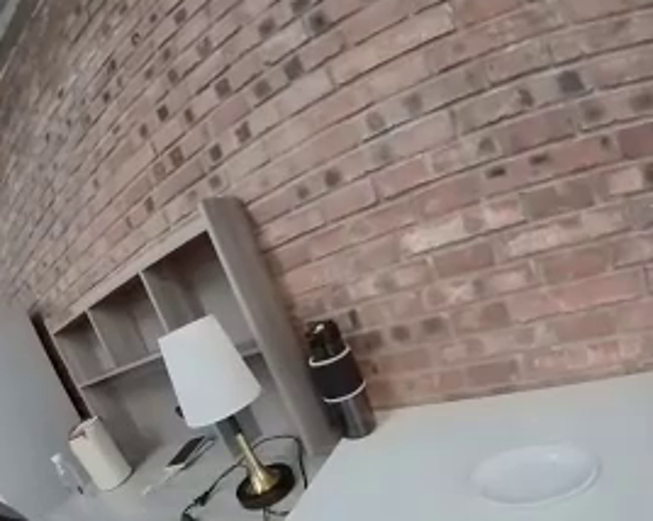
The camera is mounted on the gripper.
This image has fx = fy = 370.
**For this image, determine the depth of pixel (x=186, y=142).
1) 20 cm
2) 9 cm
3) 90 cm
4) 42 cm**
3)

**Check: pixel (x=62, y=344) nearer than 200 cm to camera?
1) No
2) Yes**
2)

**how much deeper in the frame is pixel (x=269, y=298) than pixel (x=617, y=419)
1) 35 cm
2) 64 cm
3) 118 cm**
1)

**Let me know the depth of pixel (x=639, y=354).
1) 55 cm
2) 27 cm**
1)

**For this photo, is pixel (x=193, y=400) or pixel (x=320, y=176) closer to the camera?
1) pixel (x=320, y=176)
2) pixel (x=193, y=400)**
2)

